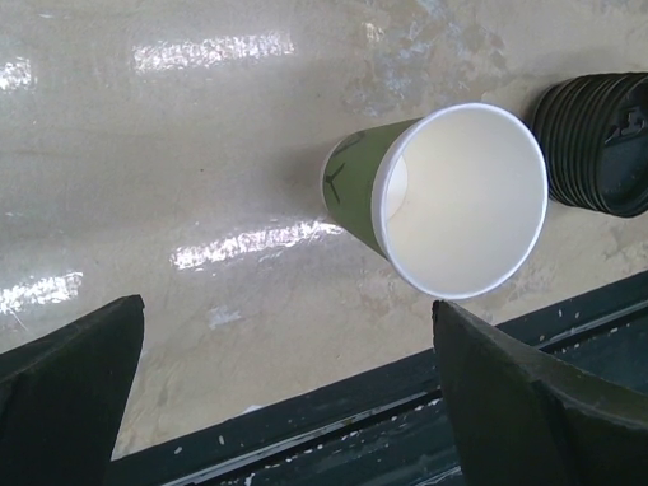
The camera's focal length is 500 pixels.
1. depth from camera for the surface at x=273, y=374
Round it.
33 cm
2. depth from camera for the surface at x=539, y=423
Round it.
8 cm
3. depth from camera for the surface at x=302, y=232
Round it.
31 cm
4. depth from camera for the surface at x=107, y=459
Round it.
12 cm
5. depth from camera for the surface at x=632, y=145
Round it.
33 cm
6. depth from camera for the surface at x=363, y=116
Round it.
31 cm
